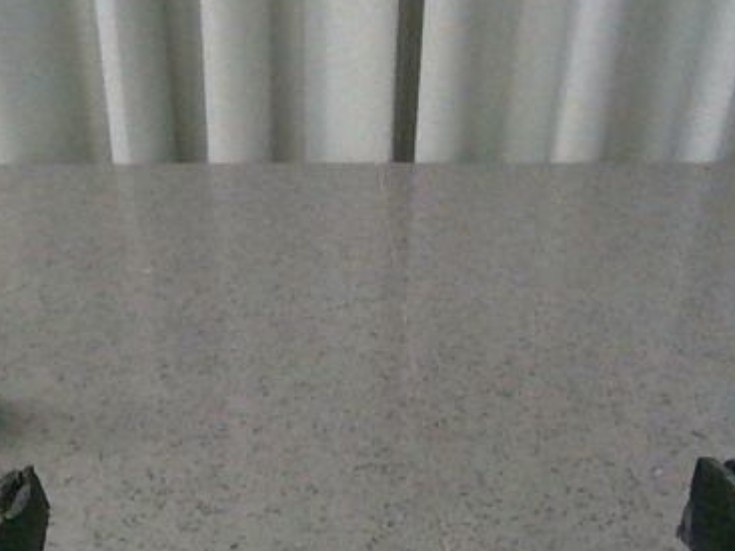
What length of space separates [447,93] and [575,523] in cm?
44.5

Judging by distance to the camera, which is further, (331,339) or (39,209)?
(39,209)

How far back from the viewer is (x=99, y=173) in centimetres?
65.1

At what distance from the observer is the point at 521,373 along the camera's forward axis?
0.420m

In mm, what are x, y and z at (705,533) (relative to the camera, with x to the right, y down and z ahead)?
(41, 32, 101)

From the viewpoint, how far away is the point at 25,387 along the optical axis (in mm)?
383

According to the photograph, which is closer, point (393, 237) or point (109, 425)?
point (109, 425)

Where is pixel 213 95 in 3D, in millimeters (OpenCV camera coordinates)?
(-132, -154, 679)

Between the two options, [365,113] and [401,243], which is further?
[365,113]

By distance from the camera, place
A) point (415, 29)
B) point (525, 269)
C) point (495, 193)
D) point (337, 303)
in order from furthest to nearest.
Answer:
point (415, 29)
point (495, 193)
point (525, 269)
point (337, 303)

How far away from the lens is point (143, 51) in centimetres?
66.0

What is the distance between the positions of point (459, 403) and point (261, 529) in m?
0.126

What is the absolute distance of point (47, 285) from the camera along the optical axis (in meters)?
0.476

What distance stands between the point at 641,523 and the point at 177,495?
18.9cm

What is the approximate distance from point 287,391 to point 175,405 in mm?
56

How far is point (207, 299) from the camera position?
471 mm

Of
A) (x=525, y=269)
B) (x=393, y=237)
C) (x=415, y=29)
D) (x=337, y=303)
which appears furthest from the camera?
(x=415, y=29)

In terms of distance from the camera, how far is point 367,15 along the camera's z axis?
0.657 meters

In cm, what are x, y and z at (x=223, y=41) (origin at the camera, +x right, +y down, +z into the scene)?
(-11.9, -19.3, 65.7)

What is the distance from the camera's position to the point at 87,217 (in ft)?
1.875

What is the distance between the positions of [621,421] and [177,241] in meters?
0.307

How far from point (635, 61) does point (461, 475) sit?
483mm

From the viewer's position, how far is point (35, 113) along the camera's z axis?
2.242ft
